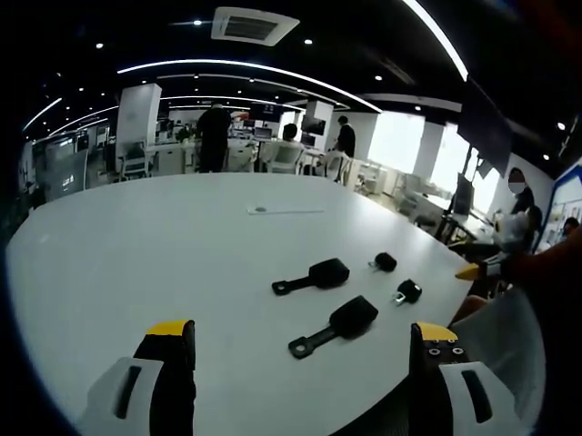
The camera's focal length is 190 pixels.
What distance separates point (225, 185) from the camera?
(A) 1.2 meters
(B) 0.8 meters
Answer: (B)
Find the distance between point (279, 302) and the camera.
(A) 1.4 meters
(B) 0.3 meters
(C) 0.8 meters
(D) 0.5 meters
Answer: (B)
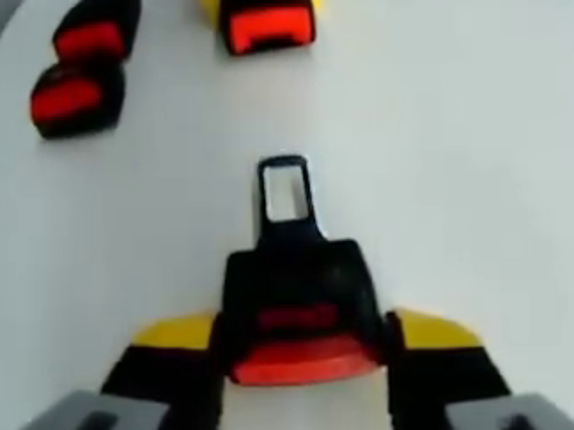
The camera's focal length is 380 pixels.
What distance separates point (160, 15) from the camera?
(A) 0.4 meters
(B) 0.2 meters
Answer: (B)
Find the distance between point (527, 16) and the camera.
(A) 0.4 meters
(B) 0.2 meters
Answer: (B)
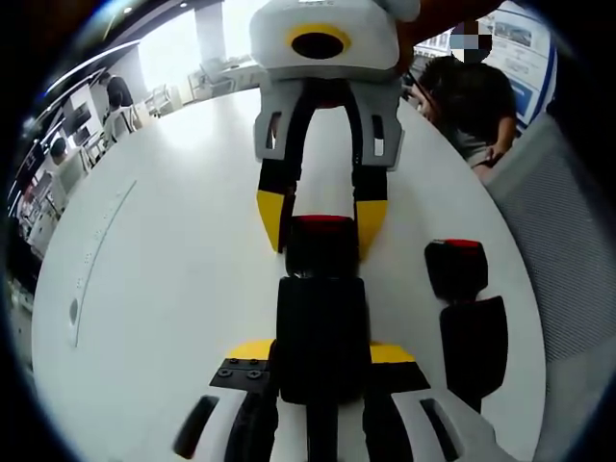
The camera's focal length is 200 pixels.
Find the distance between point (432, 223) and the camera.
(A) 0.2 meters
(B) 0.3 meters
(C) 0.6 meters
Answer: (A)
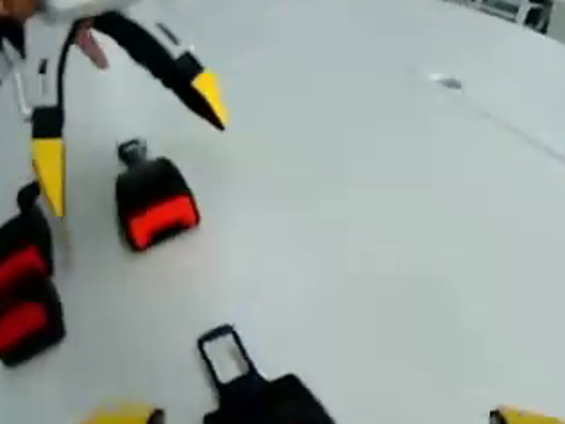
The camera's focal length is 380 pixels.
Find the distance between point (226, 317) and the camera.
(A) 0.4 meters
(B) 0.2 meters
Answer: (B)
